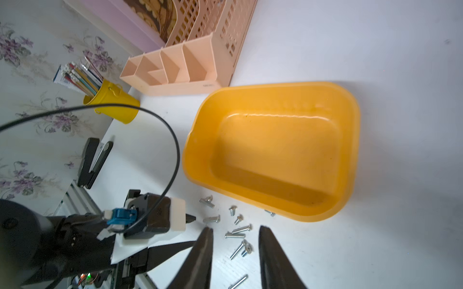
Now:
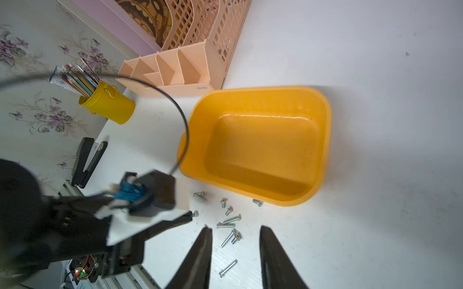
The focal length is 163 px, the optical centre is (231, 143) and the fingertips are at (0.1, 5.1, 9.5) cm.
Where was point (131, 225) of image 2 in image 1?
[127, 247]
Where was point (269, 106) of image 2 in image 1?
[283, 104]
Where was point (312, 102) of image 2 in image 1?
[333, 100]
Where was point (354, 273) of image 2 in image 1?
out of view
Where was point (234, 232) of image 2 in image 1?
[245, 244]
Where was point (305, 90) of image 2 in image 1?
[326, 87]
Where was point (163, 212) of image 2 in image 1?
[159, 234]
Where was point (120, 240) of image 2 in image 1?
[120, 260]
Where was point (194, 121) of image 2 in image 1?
[200, 122]
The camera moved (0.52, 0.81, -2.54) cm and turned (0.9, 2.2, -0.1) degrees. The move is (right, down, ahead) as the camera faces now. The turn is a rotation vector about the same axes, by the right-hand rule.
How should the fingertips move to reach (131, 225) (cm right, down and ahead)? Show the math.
Match in image 1: (127, 247)
Lens distortion: small
Corrected for the turn = (127, 247) rotated by (-0.9, -2.2, 0.1) degrees = (117, 253)
Parallax in y = 253 - 225 = 28 px
Pixels from centre = 253 - 143 = 110 px
Depth = (focal length × move down - pixels from centre × move ahead) / parallax = (163 × 0.81 - 110 × (-2.54)) / 28 = (132.03 - (-279.4)) / 28 = 411.43 / 28 = 14.7 cm
Right of the camera ≈ -9.1 cm
Down from the camera ≈ 6.9 cm
From the fingertips = (right, down, depth) - fingertips = (-9.1, 6.9, 14.7) - (0.1, 5.1, 9.5) = (-9.2, 1.8, 5.2) cm
Between the fingers? no
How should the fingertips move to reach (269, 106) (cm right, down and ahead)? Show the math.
Match in image 1: (283, 104)
Lens distortion: small
Corrected for the turn = (283, 104) rotated by (-0.9, -2.2, 0.1) degrees = (276, 107)
Parallax in x = 276 - 269 = 7 px, too small to triangulate
Depth by eye ≈ 29.9 cm
Right of the camera ≈ 7.1 cm
Down from the camera ≈ -6.4 cm
From the fingertips = (right, down, depth) - fingertips = (7.1, -6.4, 29.9) - (0.1, 5.1, 9.5) = (7.0, -11.5, 20.4) cm
Between the fingers? no
